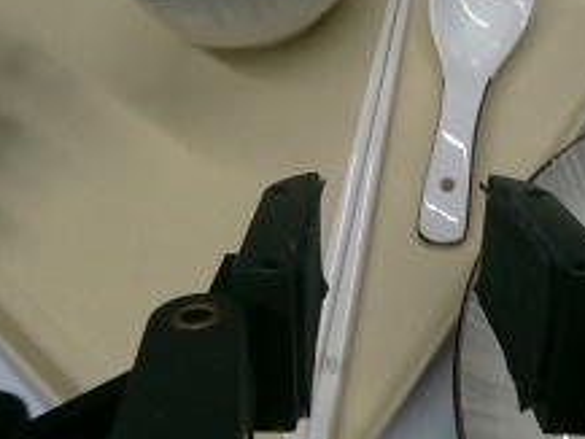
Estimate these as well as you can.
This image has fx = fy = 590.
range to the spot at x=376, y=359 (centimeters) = 21.6
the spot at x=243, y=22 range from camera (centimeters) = 25.1
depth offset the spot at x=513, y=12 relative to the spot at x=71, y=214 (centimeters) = -4.7
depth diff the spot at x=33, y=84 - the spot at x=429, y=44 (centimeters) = 8.0
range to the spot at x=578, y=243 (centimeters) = 7.9
